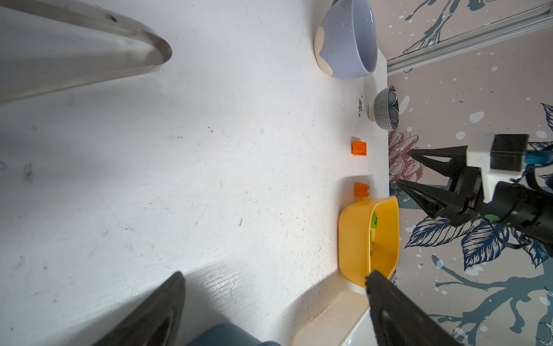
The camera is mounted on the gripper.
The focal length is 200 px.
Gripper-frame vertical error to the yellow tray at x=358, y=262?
21.3 centimeters down.
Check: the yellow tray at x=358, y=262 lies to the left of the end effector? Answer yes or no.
No.
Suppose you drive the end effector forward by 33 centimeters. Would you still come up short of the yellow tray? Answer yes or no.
No.
